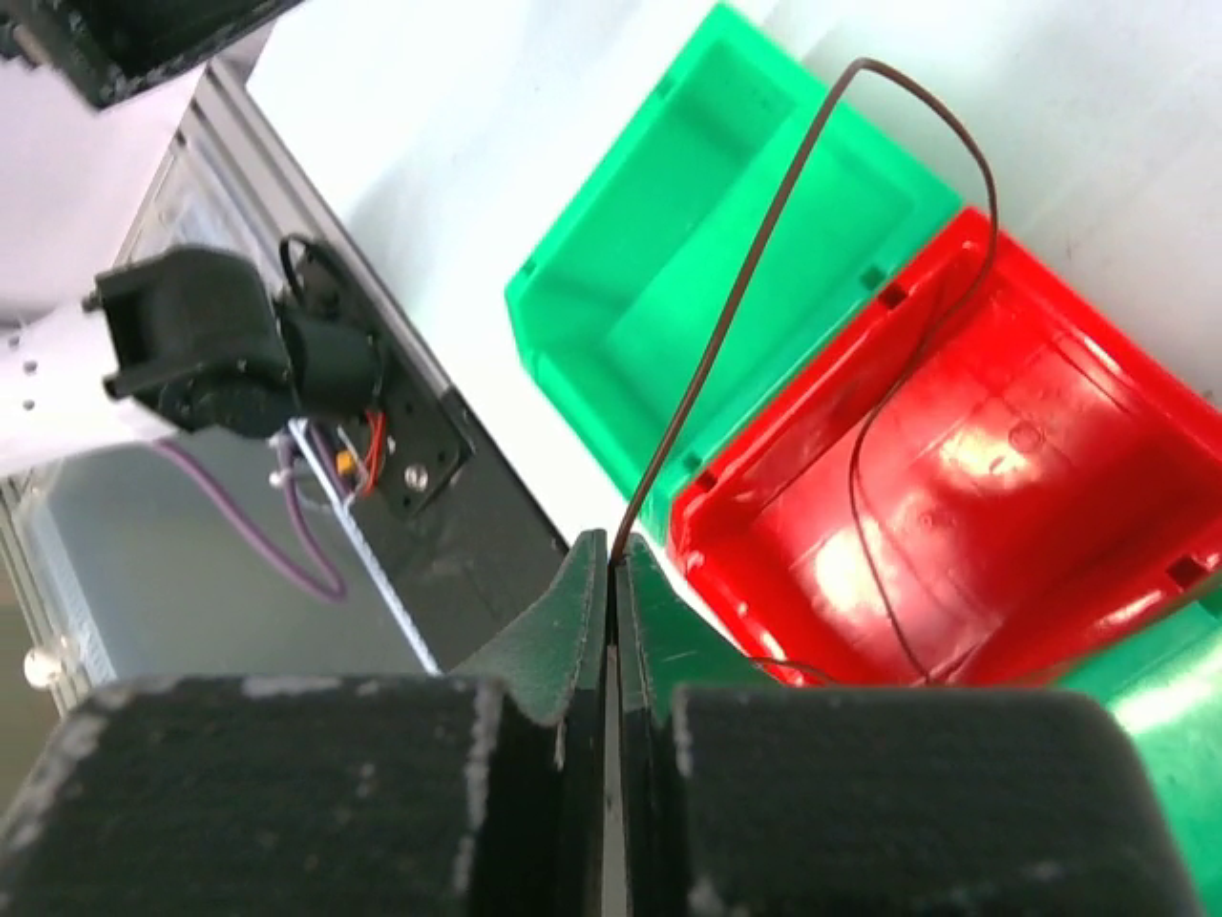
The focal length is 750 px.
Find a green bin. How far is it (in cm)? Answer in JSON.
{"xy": [617, 297], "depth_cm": 36.2}
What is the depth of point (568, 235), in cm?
30.6
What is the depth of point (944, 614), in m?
0.30
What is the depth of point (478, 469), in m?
0.43
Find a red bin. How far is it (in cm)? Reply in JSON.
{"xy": [1041, 488], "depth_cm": 27.9}
